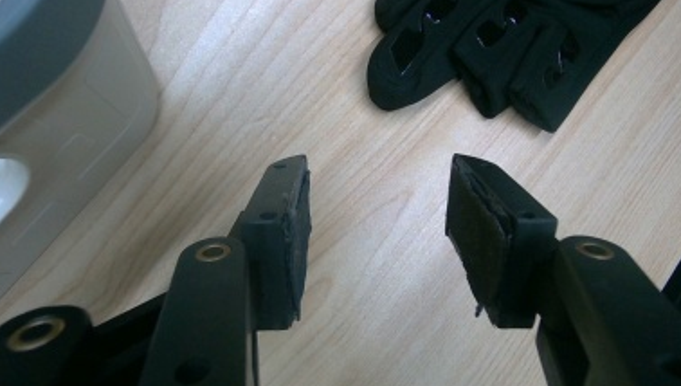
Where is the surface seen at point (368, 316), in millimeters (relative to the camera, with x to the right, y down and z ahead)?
(11, 49, 156)

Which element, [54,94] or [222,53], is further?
[222,53]

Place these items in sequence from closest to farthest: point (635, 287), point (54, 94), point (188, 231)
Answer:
point (635, 287) → point (54, 94) → point (188, 231)

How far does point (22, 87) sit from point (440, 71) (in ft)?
0.453

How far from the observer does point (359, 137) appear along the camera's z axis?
0.537 ft

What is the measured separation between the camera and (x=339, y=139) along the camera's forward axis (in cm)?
16.2

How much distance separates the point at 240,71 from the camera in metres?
0.158

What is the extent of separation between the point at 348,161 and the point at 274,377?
0.290 ft

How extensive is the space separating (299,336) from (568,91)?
0.155 m

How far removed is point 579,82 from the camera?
17.2cm

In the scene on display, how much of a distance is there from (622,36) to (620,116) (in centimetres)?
3.8

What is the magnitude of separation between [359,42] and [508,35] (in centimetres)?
6.5

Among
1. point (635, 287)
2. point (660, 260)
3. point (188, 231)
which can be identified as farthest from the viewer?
point (660, 260)

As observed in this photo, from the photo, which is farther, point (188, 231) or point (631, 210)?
point (631, 210)

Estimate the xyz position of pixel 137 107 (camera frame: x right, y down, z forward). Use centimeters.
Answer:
(-6.5, -2.7, 12.6)

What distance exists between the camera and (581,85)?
0.172 meters

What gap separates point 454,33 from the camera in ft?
0.532

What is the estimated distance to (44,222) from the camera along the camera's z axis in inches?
4.76

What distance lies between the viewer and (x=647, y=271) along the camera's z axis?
0.595 ft

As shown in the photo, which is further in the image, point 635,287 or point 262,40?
point 262,40

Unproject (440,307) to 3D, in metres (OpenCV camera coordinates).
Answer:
(0.042, 0.048, 0.161)

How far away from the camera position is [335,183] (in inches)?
6.29
